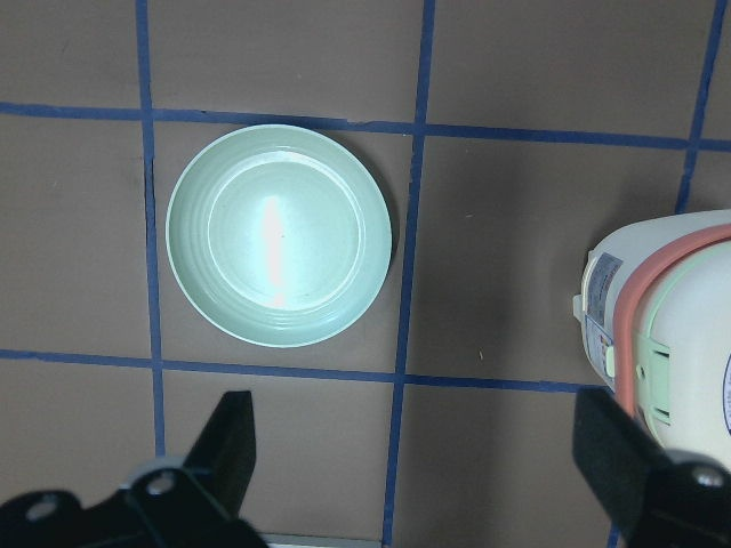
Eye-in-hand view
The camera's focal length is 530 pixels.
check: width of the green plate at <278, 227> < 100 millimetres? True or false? False
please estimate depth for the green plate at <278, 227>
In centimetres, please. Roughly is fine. 49 centimetres
